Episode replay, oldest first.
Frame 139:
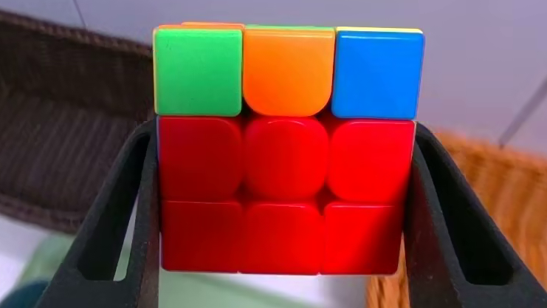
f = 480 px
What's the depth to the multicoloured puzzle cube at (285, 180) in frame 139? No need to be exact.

about 12 centimeters

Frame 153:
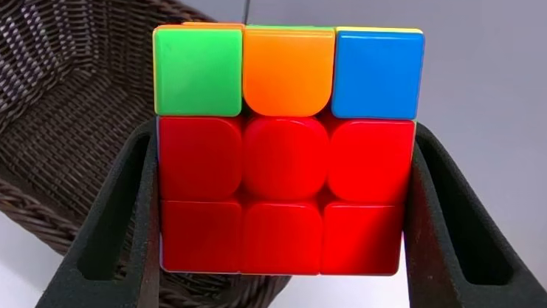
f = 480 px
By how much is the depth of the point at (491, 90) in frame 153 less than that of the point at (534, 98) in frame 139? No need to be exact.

9 centimeters

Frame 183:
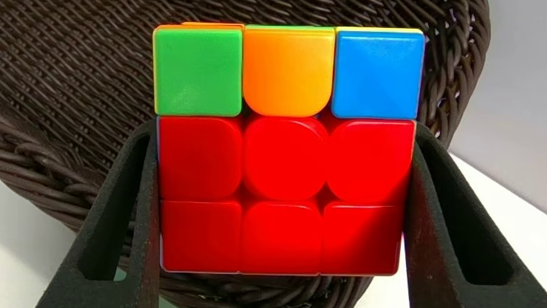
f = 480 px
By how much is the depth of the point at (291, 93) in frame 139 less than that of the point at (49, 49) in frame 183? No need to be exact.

16 centimeters

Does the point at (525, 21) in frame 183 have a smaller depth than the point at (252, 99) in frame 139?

no

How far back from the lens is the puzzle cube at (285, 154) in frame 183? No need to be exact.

about 12 centimeters

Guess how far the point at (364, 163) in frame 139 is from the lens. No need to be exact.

about 12 centimeters

